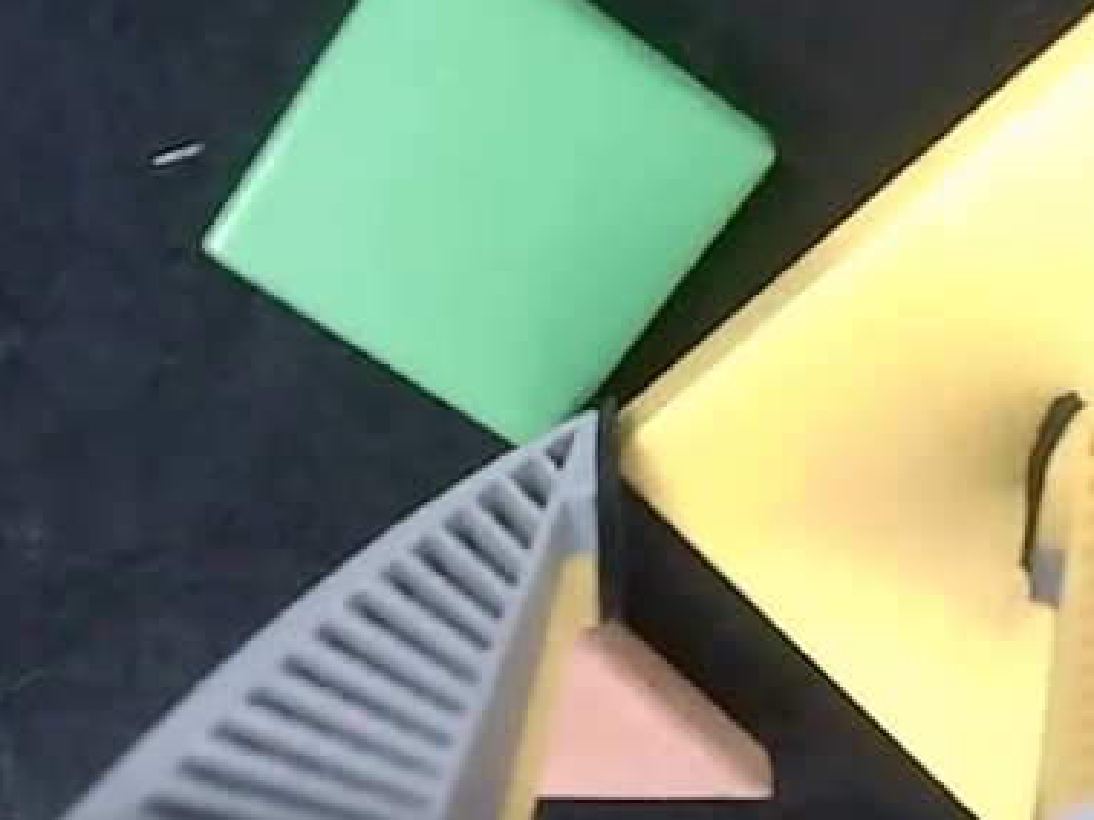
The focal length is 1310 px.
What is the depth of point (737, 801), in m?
0.140
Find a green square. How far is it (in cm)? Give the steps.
Position in the image: (495, 168)
Endpoints: (312, 68), (662, 301)
Size in pixels = sqrt((662 - 312)^2 + (301 - 68)^2) = 420 px
True size ≈ 3.5 cm
Distance = focal length * true size / size in pixels = 1310 * 3.5 / 420 = 10.9 cm
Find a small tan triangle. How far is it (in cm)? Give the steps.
Position in the image: (650, 731)
Endpoints: (655, 656), (655, 798)
Size in pixels = 798 - 656 = 142 px
True size ≈ 1.5 cm
Distance = focal length * true size / size in pixels = 1310 * 1.5 / 142 = 13.8 cm
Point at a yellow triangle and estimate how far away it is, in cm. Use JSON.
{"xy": [945, 414], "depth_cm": 11.8}
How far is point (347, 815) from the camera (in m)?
0.081
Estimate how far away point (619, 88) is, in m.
0.108
